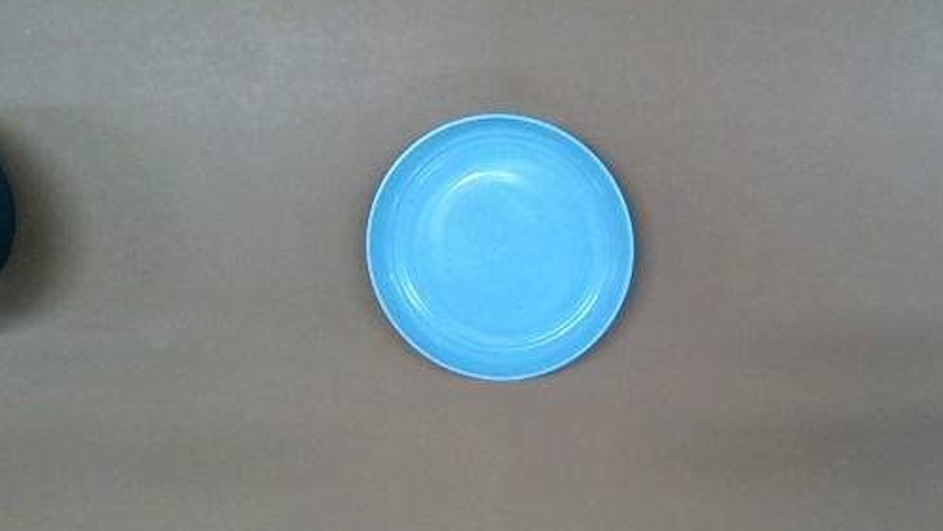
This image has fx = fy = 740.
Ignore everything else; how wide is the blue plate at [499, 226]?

20.0 cm

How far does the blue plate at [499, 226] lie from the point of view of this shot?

56.0 cm

